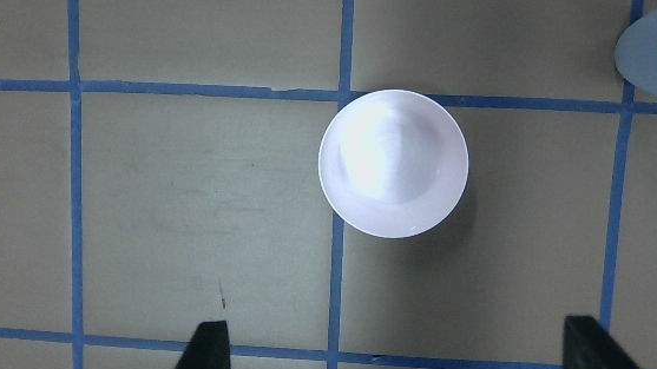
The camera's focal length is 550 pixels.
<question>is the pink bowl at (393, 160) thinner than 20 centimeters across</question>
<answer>yes</answer>
